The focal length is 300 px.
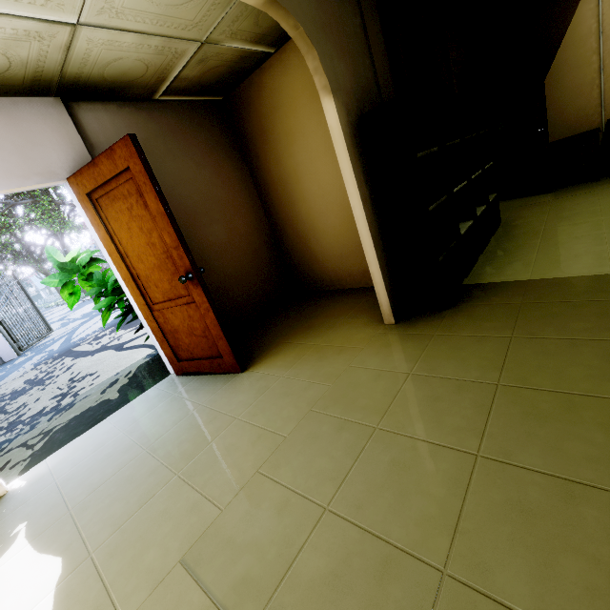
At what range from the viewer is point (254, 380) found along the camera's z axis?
264cm

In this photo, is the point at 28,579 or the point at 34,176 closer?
the point at 28,579

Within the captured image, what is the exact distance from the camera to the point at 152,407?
9.29 ft

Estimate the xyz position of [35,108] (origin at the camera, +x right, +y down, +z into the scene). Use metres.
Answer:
(-2.26, -1.65, 2.56)

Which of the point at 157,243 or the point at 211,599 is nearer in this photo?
the point at 211,599

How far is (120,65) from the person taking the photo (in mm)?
2551

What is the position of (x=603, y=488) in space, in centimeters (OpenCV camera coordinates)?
(105, 65, 108)

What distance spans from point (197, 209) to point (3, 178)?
5.44ft

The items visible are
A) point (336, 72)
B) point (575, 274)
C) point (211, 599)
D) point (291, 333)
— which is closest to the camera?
point (211, 599)

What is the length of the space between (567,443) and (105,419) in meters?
3.48

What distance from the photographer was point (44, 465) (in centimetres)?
253

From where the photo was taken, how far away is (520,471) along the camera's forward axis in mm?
1222

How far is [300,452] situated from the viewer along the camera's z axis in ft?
5.61

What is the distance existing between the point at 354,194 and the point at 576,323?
1.71m

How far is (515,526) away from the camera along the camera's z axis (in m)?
1.06

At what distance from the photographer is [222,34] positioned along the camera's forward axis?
8.68ft

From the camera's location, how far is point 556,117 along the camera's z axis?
5137 millimetres

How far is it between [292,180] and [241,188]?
2.43 ft

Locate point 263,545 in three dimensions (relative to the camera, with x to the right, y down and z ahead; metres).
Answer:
(-0.18, 1.02, 1.30)

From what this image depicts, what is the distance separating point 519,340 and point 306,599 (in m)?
1.81

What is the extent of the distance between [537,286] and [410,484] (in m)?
2.06

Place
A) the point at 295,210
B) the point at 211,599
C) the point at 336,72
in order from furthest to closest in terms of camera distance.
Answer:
1. the point at 295,210
2. the point at 336,72
3. the point at 211,599

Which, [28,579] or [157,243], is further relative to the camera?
[157,243]
